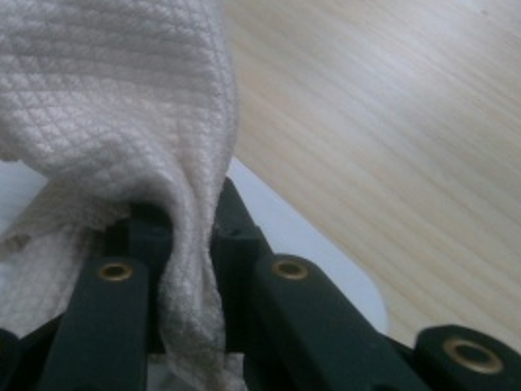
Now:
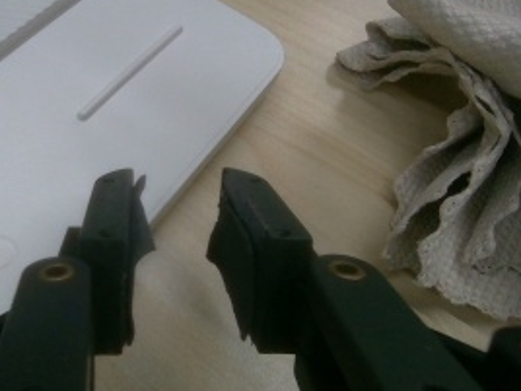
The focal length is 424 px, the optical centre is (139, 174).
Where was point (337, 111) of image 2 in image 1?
hidden
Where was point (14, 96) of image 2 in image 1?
hidden
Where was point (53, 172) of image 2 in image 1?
out of view
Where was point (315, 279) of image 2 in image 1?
on the gripper
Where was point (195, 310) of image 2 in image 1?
out of view
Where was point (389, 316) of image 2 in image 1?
on the gripper
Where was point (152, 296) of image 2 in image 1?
out of view
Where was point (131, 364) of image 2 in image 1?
out of view
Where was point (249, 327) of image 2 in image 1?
on the gripper
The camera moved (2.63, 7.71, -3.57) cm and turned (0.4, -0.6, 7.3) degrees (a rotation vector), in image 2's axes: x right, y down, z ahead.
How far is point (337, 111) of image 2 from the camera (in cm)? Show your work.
Same point in image 1: hidden, so can't triangulate
Estimated depth ≈ 16.1 cm
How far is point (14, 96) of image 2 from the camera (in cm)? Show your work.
Same point in image 1: hidden, so can't triangulate
Estimated depth ≈ 13.8 cm
